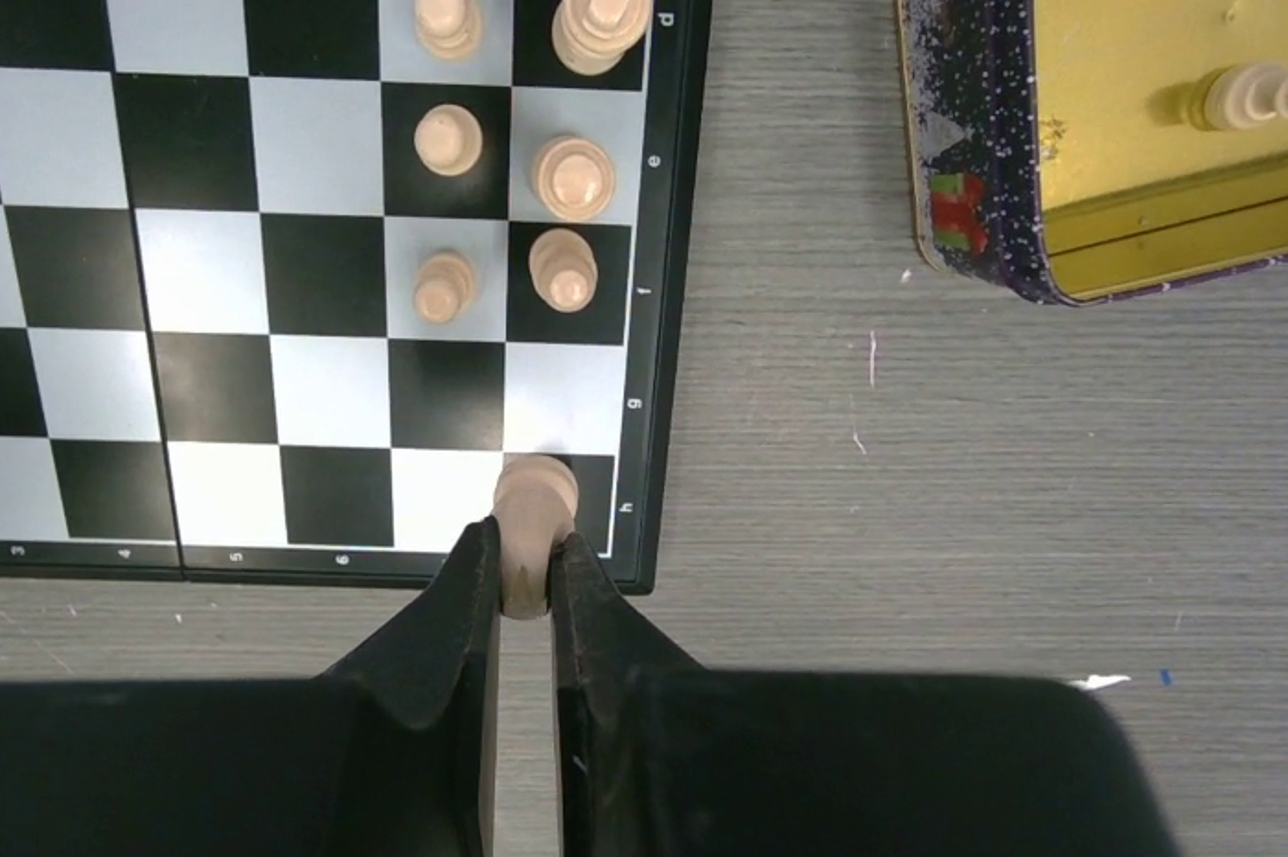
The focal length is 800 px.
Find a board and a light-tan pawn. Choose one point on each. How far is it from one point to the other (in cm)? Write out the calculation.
Board: pixel (135, 203), depth ≈ 20.0 cm
Light-tan pawn: pixel (563, 271), depth ≈ 16.8 cm
Difference across the image ≈ 11.0 cm
Depth difference = 20.0 − 16.8 = 3.2 cm
Total distance = √(difference across the image² + depth difference²) = √(11.0² + 3.2²) = 11.5 cm
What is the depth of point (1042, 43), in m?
0.20
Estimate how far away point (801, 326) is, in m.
0.23
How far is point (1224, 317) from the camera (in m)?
0.23
